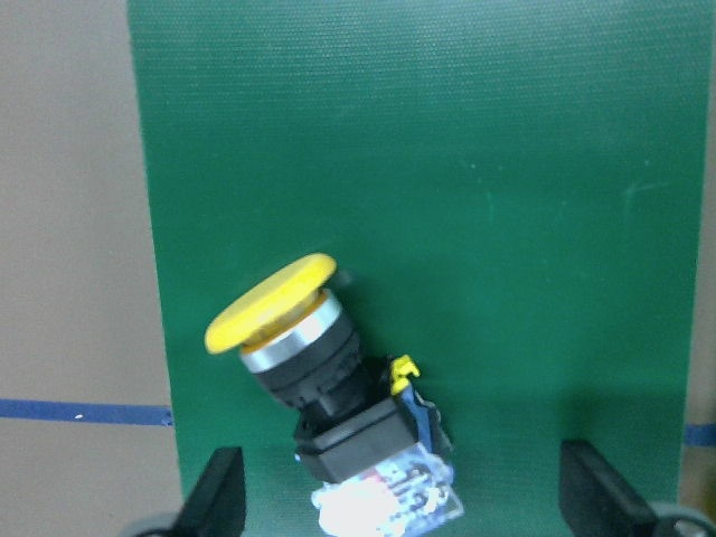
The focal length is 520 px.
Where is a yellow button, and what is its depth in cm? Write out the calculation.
Pixel: (289, 290)
Edges: (207, 348), (335, 263)
Span in the image = sqrt((335 - 207)**2 + (348 - 263)**2) = 154 px
Physical span ~ 4.0 cm
Depth = focal length * physical span / span in the image = 520 * 4.0 / 154 = 13.5 cm
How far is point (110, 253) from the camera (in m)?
0.228
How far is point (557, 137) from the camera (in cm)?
13.3
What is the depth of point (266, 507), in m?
0.164
